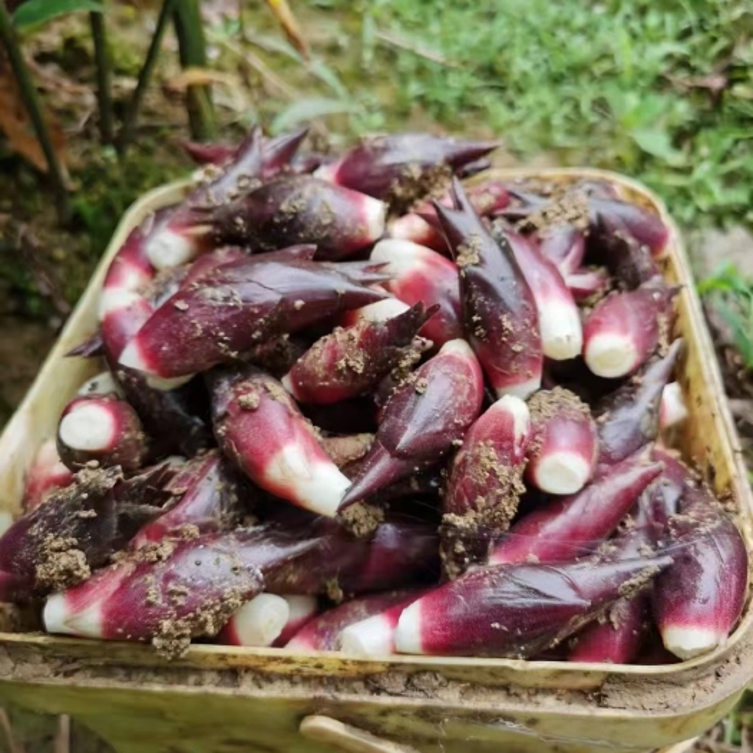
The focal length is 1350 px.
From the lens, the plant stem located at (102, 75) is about 0.808m away.
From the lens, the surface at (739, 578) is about 0.521m away.
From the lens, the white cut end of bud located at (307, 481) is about 0.523m away.
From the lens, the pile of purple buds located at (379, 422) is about 0.542m away.
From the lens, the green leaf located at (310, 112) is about 0.849m away.
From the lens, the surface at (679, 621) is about 0.511m away.
